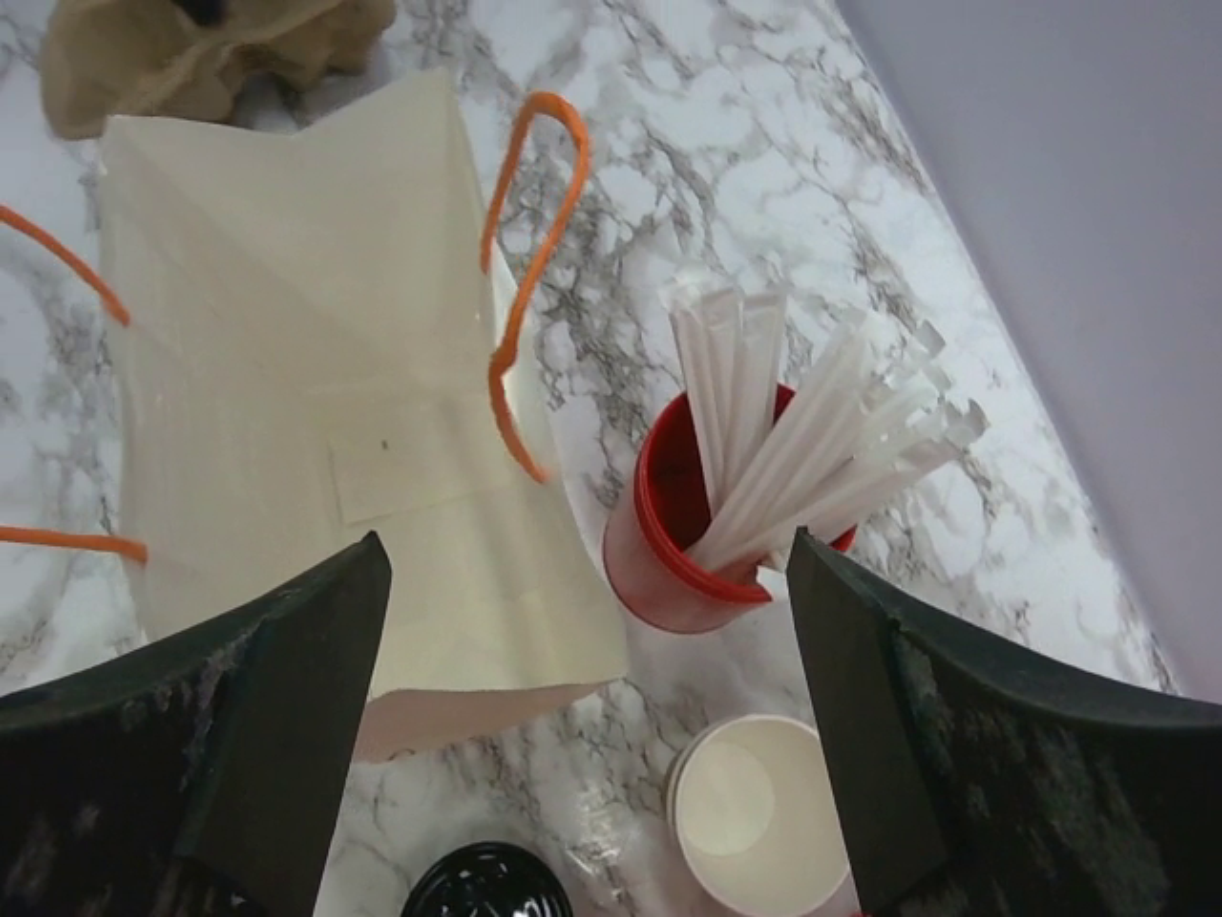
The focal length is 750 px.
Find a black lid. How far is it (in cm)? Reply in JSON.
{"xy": [482, 879], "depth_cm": 38.5}
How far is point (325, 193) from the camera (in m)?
0.272
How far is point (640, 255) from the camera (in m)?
0.560
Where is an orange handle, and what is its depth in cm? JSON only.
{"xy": [128, 553], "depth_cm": 19.8}
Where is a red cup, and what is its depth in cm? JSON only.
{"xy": [673, 505], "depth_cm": 47.5}
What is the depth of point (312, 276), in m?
0.320
